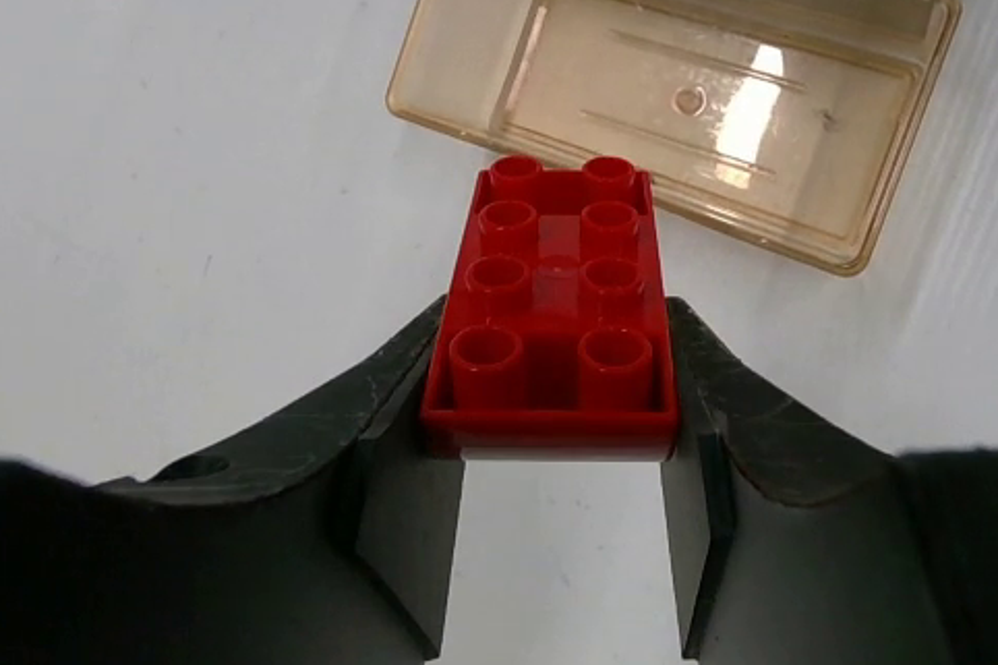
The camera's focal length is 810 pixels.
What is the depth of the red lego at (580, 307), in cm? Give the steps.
Real span ≈ 3.2 cm
Endpoints: (446, 304), (665, 309)
Span in the image = √((665 − 446)² + (309 − 304)²) = 219 px
Distance from the camera = focal length × real span ÷ span in the image = 810 × 3.2 ÷ 219 = 11.8 cm
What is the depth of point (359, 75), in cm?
34.7
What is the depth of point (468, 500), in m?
0.317
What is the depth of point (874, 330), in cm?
27.0
